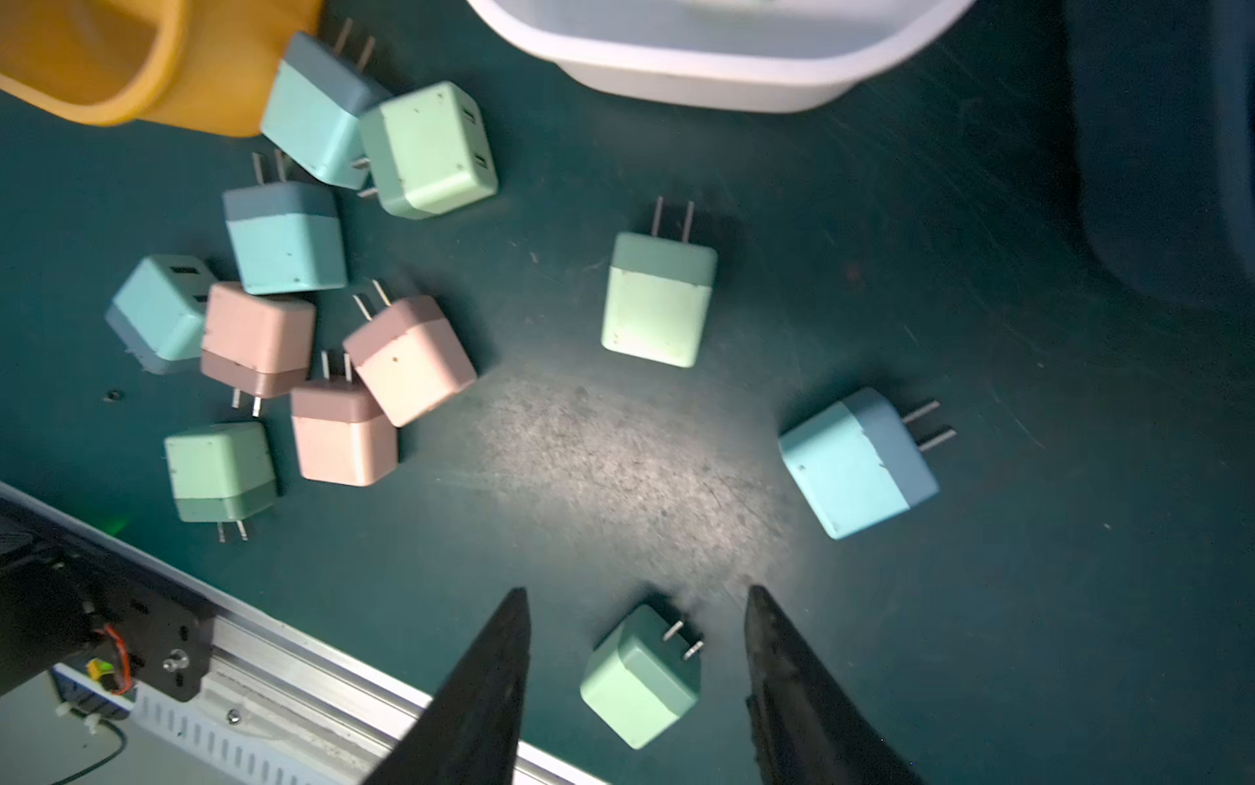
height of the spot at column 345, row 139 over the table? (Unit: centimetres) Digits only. 2.2
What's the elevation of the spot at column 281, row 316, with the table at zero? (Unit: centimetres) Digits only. 2.0
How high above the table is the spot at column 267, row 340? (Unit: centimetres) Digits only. 2.3
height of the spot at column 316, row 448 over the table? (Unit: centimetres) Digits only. 2.5
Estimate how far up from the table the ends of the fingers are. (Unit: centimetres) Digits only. 12.0
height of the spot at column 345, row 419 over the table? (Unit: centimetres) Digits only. 2.6
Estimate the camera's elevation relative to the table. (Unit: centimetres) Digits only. 20.4
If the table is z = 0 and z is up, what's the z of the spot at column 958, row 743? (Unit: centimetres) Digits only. 0.0
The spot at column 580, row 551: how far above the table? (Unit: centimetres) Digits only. 0.0
